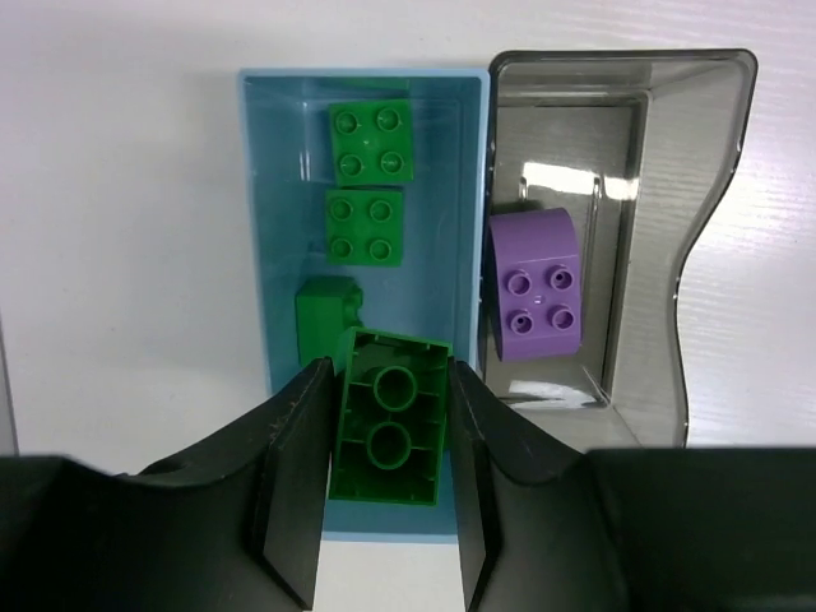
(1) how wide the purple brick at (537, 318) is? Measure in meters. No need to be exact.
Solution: 0.03 m
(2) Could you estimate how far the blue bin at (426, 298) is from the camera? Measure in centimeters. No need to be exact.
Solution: 24 cm
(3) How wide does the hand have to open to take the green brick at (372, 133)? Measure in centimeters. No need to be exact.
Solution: 3 cm
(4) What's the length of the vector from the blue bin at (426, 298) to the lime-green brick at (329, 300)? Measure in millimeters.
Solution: 50 mm
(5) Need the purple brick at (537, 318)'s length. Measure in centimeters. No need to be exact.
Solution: 6 cm
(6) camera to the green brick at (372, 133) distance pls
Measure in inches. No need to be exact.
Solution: 8 in
